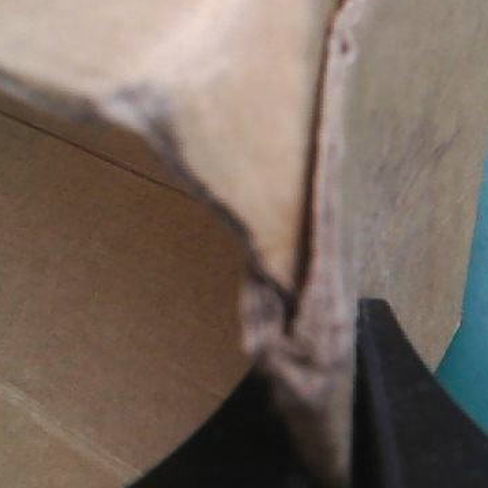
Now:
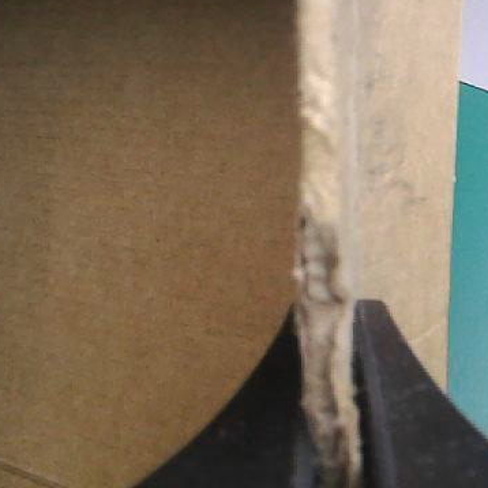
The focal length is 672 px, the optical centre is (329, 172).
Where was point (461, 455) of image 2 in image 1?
on the gripper
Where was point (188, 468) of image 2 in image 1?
on the gripper
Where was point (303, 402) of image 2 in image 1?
on the gripper
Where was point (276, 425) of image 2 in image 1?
on the gripper
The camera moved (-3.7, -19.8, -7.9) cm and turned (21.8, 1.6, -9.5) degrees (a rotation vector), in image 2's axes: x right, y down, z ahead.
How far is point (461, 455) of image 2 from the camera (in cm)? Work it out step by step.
Match in image 1: it moves with the camera, so can't triangulate
Estimated depth ≈ 7.3 cm
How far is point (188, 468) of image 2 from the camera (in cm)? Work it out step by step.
Match in image 1: it moves with the camera, so can't triangulate
Estimated depth ≈ 7.0 cm
